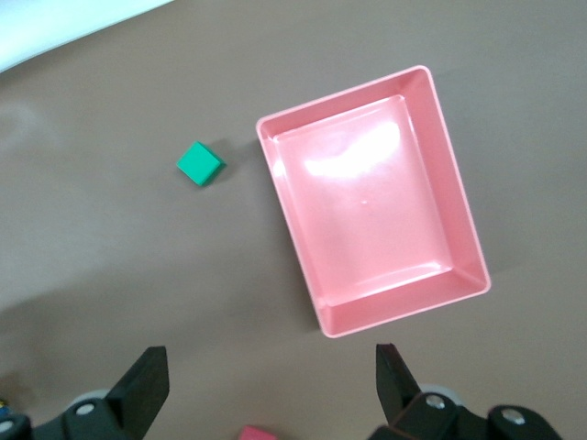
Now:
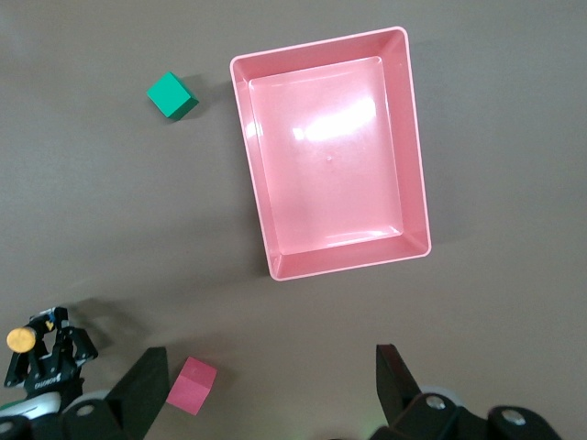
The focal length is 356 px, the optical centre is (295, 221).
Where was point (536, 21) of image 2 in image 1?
[555, 35]
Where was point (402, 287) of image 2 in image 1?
[461, 325]
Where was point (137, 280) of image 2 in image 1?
[184, 351]
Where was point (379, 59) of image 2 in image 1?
[400, 97]
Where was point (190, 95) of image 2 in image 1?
[218, 160]
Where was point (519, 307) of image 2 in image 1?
out of view
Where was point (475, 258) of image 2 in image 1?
[536, 283]
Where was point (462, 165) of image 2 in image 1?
[504, 189]
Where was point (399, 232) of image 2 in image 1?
[449, 267]
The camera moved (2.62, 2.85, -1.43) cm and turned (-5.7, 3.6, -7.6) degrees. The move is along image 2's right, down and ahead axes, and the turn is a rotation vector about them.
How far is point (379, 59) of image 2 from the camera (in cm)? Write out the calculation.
In image 1: (400, 97)
Lens distortion: small
Corrected for the turn = (400, 97) rotated by (5.7, -3.6, 7.6) degrees = (398, 73)
Shift in x = 398 - 379 = 19 px
Pixels from centre = 398 - 295 = 103 px
Depth = (focal length * move right - pixels from centre * move ahead) / shift = (356 * 2.62 - 103 * (-1.43)) / 19 = (932.72 - (-147.29)) / 19 = 1080.01 / 19 = 56.8 cm
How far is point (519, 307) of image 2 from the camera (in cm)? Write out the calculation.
In image 1: out of view, so can't triangulate
Depth: about 64.5 cm
